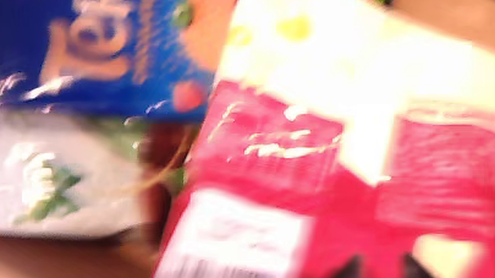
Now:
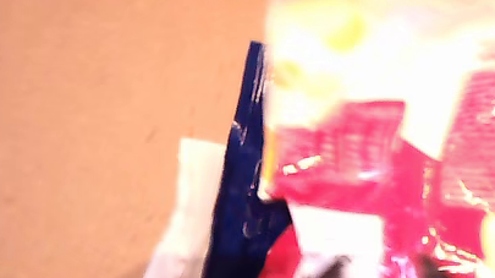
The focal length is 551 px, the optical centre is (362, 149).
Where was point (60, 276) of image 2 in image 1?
out of view
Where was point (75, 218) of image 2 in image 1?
out of view
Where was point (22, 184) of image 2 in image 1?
out of view
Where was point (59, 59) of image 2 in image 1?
out of view
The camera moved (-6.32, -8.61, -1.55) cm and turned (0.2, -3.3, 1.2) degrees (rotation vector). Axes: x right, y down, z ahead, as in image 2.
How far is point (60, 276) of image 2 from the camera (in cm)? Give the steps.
In image 1: out of view, so can't triangulate
Depth ≈ 28.5 cm
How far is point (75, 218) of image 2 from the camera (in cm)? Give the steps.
In image 1: out of view, so can't triangulate
Depth ≈ 28.5 cm
